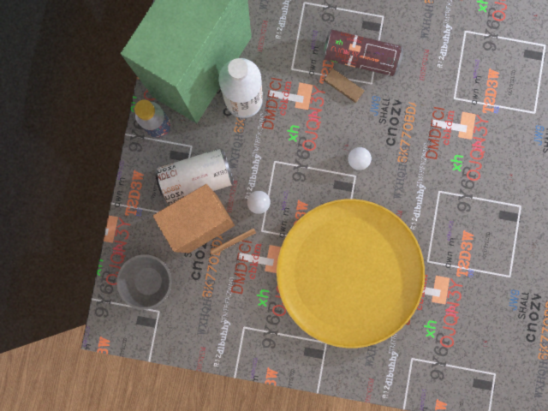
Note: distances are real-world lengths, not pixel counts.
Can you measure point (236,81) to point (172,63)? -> 11.7 centimetres
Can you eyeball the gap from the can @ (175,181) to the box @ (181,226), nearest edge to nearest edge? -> 0.5 centimetres
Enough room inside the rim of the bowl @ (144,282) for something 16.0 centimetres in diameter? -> no
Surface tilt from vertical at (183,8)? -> 90°
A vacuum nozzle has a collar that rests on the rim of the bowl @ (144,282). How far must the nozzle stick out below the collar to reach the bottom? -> 3.5 centimetres
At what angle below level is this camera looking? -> 85°
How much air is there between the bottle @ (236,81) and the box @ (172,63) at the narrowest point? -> 1.4 centimetres
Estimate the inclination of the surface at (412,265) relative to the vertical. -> 69°
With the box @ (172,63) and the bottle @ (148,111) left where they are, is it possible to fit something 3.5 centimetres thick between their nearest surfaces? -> no
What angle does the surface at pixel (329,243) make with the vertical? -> 90°
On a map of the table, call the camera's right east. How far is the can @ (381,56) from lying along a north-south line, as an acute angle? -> 76°
